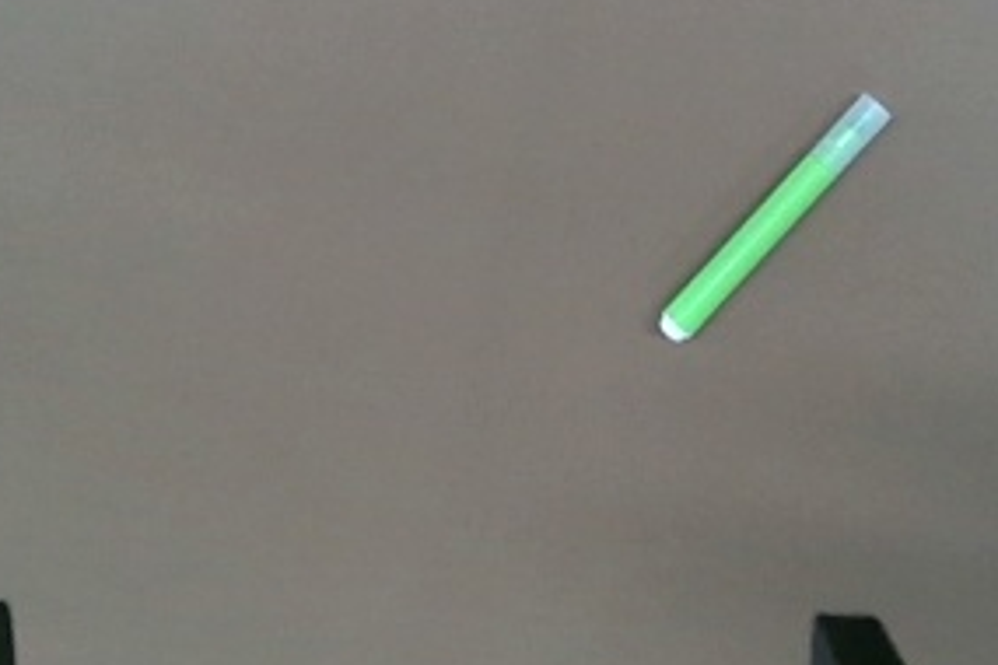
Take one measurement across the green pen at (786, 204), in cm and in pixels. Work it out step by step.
True size ≈ 13.3 cm
Edges: (667, 335), (879, 102)
Size in the image = √((879 - 667)² + (335 - 102)²) = 315 px
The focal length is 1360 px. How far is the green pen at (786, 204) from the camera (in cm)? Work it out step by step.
Depth = focal length · true size / size in the image = 1360 · 13.3 / 315 = 57.4 cm
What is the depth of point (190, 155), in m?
0.585
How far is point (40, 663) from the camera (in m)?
0.619
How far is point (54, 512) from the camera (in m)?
0.609
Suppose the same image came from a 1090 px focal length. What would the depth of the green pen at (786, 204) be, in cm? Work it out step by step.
Depth = focal length · true size / size in the image = 1090 · 13.3 / 315 = 46.0 cm
